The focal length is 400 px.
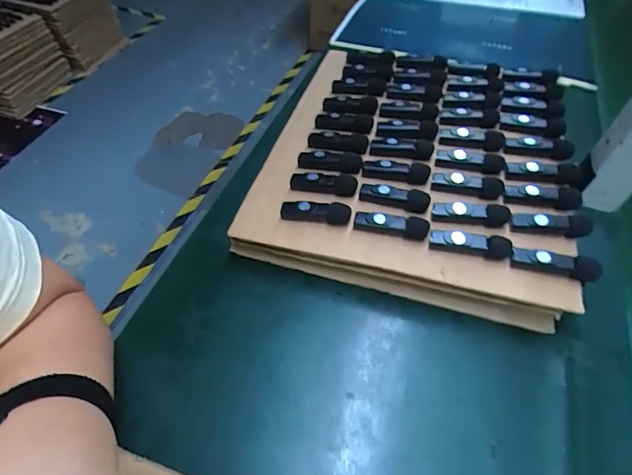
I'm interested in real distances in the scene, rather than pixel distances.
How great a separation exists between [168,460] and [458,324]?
0.823ft

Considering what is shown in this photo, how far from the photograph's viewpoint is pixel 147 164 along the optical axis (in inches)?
62.03

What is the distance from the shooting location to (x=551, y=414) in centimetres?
29.7

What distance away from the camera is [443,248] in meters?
0.334

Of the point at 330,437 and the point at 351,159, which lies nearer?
the point at 330,437

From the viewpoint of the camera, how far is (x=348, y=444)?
28.6 centimetres

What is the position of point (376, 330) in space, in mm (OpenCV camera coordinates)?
(53, 80, 342)

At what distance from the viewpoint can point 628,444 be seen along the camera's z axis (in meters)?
0.285

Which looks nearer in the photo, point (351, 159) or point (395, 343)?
point (395, 343)

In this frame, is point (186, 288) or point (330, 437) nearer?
point (330, 437)

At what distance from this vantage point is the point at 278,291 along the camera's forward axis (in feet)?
1.215

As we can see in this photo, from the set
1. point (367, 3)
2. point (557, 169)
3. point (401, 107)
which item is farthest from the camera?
point (367, 3)

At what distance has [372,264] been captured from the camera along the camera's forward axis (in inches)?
13.22

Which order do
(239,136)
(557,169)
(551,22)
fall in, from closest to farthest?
1. (557,169)
2. (551,22)
3. (239,136)

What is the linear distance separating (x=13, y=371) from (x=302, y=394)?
0.200 meters

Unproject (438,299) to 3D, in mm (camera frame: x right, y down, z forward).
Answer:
(109, 55, 353)

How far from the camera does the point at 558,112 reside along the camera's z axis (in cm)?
43.1

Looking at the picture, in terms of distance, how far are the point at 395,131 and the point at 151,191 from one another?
3.967ft

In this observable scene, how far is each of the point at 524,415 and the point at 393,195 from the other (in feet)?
0.666

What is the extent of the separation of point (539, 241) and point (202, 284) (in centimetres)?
30.4

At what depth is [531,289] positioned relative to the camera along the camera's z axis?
1.037 ft

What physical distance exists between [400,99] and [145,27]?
239.6 cm

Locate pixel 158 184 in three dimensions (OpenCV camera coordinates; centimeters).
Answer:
(-57.5, -19.5, 144.8)
